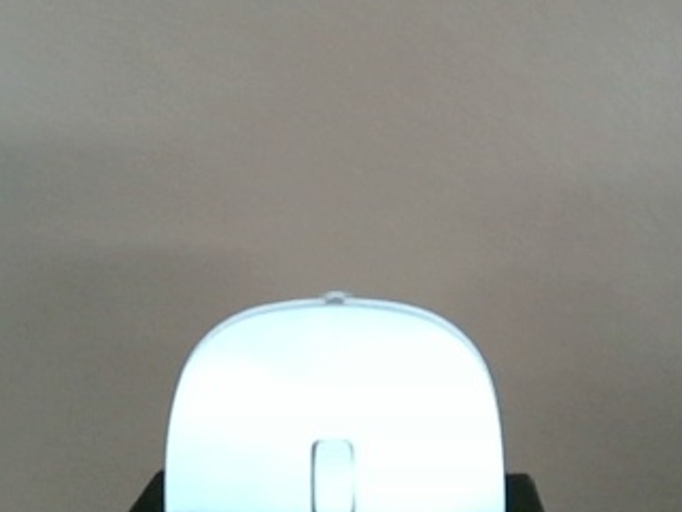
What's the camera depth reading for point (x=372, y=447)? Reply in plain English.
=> Close to 5 inches.
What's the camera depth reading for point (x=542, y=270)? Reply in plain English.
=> Close to 11 inches.
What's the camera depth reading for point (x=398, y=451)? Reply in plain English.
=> Close to 5 inches.
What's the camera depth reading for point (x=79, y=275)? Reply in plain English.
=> Close to 11 inches.
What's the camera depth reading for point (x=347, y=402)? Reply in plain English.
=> Close to 5 inches.
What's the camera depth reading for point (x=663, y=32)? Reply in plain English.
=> Close to 10 inches.
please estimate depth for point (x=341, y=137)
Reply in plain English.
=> Depth: 11 inches.
